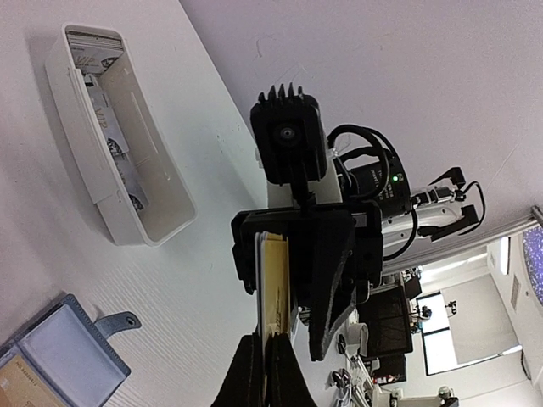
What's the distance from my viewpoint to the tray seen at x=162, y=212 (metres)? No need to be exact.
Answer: 0.34 m
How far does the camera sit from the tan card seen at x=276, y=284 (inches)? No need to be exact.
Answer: 4 in
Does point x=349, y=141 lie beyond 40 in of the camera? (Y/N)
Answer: N
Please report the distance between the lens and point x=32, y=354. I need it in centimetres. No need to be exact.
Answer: 16 cm
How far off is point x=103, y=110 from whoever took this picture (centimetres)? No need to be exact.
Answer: 30 cm
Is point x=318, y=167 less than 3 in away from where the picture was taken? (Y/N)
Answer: N
